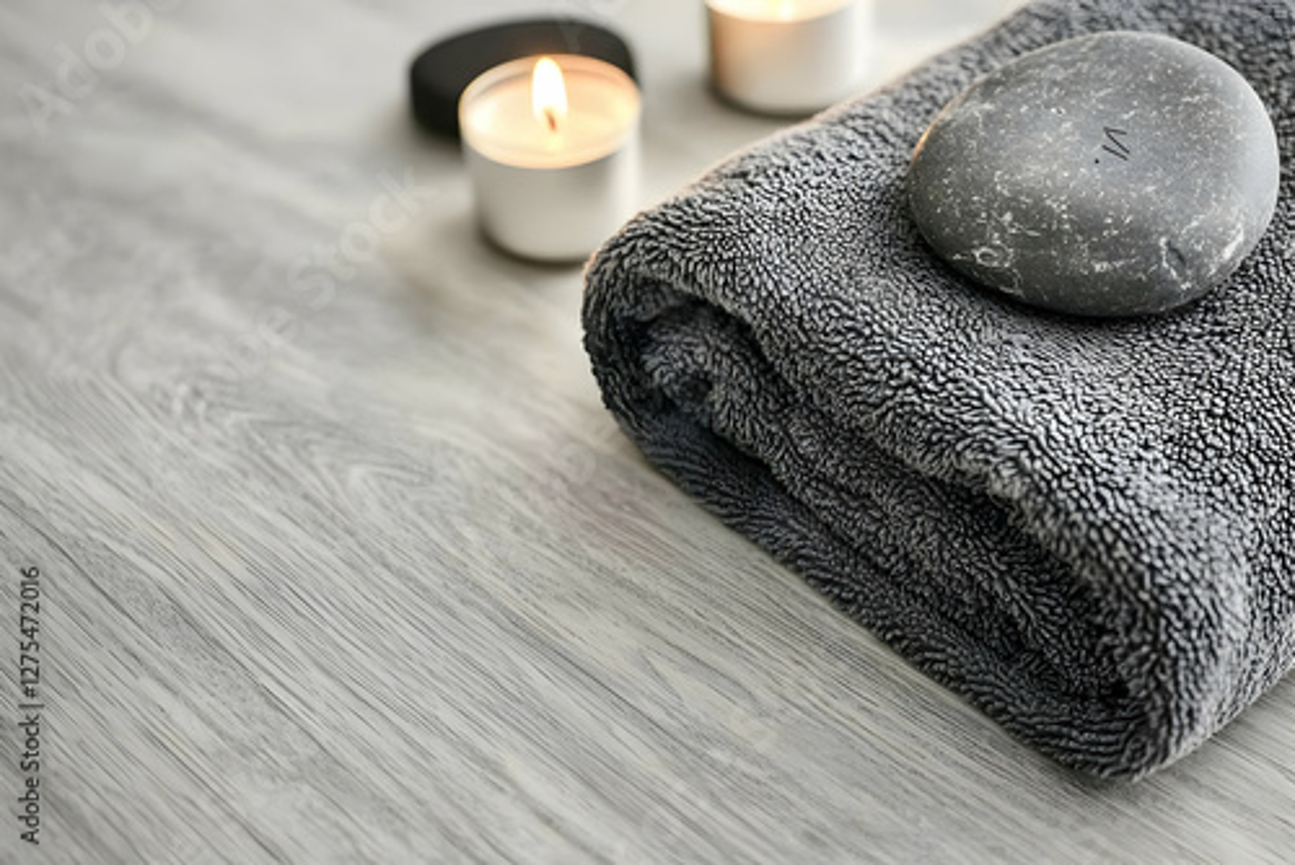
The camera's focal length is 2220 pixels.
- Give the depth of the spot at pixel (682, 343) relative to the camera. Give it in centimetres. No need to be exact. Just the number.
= 44
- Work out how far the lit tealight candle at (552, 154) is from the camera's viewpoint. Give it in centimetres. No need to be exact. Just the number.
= 50
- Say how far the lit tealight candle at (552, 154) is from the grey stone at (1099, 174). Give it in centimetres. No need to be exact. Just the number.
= 13
